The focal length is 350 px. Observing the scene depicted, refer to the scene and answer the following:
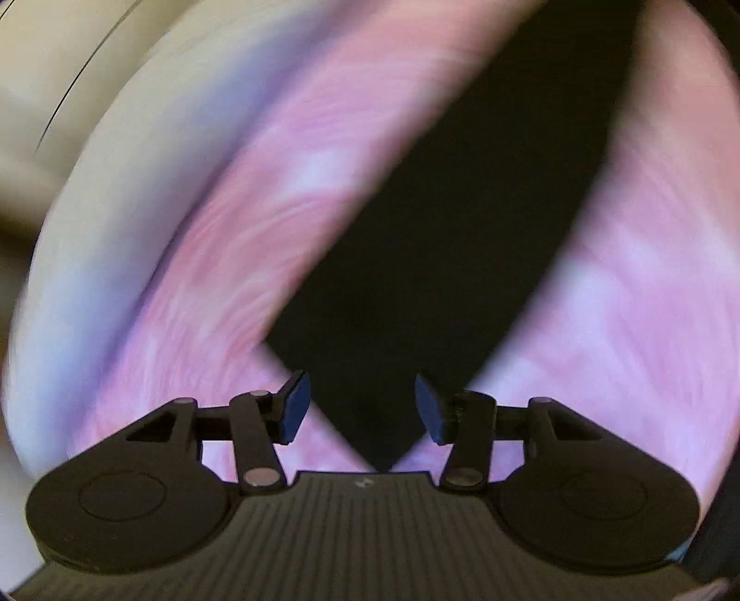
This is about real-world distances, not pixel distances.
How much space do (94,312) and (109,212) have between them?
0.125 m

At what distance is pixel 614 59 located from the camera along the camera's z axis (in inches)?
6.97

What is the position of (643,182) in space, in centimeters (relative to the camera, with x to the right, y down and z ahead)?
(18.4, -7.9, 16.3)

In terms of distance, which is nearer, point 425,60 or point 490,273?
point 490,273

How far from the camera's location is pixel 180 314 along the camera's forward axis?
34.4 centimetres

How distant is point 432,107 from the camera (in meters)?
0.251

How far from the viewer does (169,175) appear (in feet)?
1.047

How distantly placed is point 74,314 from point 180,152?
0.241 meters

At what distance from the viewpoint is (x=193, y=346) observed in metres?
0.323

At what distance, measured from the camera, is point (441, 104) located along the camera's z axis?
247 millimetres

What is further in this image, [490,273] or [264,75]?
[264,75]

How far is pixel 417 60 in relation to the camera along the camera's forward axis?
27.3 centimetres

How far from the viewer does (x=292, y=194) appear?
301 mm

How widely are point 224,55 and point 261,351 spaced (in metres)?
0.328

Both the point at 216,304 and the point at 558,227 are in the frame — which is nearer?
the point at 558,227

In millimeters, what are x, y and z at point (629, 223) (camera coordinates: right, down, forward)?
(166, -49, 167)

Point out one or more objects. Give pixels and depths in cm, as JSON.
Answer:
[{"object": "pink rose-patterned bedspread", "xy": [241, 259], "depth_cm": 31.4}, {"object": "dark garment", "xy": [444, 241], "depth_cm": 22.2}]

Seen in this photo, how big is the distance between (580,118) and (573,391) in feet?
0.627
